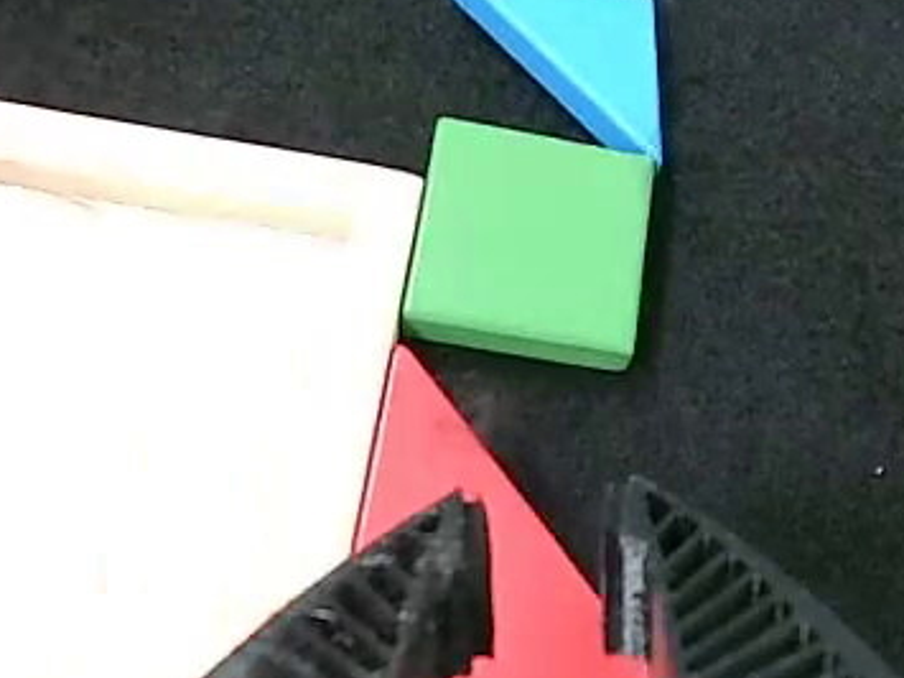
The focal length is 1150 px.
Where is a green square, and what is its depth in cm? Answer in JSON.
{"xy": [530, 243], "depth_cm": 17.7}
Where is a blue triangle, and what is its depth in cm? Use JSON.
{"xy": [581, 34], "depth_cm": 19.2}
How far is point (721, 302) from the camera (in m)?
0.188
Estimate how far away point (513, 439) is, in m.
0.175
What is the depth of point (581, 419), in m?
0.178
